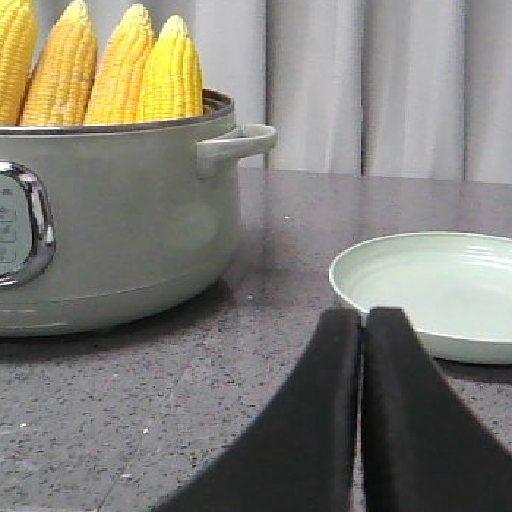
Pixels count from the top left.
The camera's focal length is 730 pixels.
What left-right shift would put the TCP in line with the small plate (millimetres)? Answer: right: 93 millimeters
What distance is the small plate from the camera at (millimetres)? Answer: 526 millimeters
